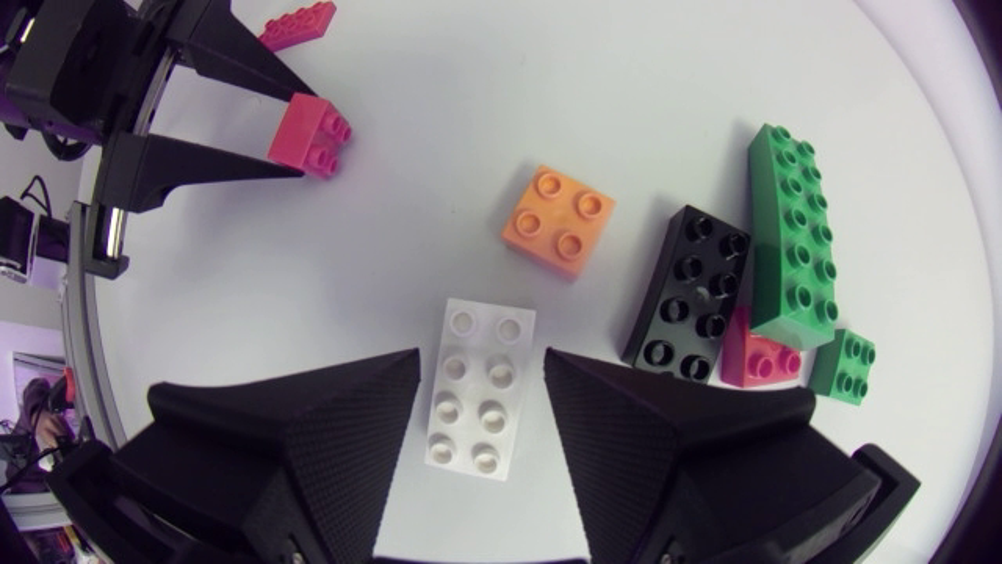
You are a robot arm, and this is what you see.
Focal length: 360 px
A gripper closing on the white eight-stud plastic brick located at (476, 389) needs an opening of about 4 centimeters.
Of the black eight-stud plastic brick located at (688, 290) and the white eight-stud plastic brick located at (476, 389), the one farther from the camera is the white eight-stud plastic brick.
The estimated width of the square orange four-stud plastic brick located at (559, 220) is 3 centimeters.
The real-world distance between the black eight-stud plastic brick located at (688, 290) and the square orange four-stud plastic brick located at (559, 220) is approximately 5 centimeters.
